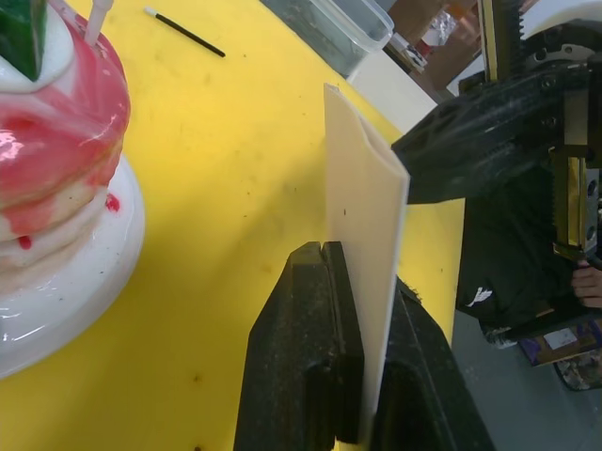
proximity winner the spot at x=584, y=239 vs the spot at x=349, y=432	the spot at x=349, y=432
the small white plate at x=85, y=283 depth value	13 centimetres
depth reading for the spot at x=549, y=118	13 centimetres
the spot at x=308, y=208 depth	23 centimetres
distance camera to the spot at x=470, y=145	11 centimetres
